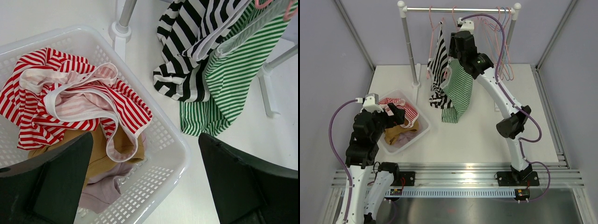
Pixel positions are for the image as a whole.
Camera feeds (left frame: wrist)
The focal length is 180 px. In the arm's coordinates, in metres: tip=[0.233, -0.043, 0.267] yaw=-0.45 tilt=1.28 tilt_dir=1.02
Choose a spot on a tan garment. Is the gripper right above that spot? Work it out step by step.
Tan garment: at (100, 158)
Where the gripper would land: (117, 161)
Error right in the image ≈ -0.025 m
Error up in the image ≈ 0.004 m
Image right, in the arm's axes = (cos(yaw), sin(yaw)) = (cos(-0.45), sin(-0.45)) = (0.900, -0.435)
Image up, in the arm's axes = (-sin(yaw), cos(yaw)) = (0.435, 0.900)
Move = error right × image right + error up × image up = -0.025 × (0.900, -0.435) + 0.004 × (0.435, 0.900) = (-0.021, 0.014) m
Target = tip + move = (0.233, -0.043) + (-0.021, 0.014) = (0.212, -0.029) m
Length of the move = √((-0.021)² + 0.014²) = 0.025 m
Lined up (within 0.02 m)? 0.025 ≥ 0.02, so no
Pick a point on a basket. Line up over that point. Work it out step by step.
Basket: at (181, 149)
Where the gripper would land: (117, 161)
Error right in the image ≈ 0.120 m
Error up in the image ≈ 0.030 m
Image right, in the arm's axes = (cos(yaw), sin(yaw)) = (cos(-0.45), sin(-0.45)) = (0.900, -0.435)
Image up, in the arm's axes = (-sin(yaw), cos(yaw)) = (0.435, 0.900)
Move = error right × image right + error up × image up = 0.120 × (0.900, -0.435) + 0.030 × (0.435, 0.900) = (0.121, -0.025) m
Target = tip + move = (0.233, -0.043) + (0.121, -0.025) = (0.354, -0.068) m
Length of the move = √(0.121² + (-0.025)²) = 0.124 m
Lined up before the move (within 0.02 m)? 0.124 ≥ 0.02, so no
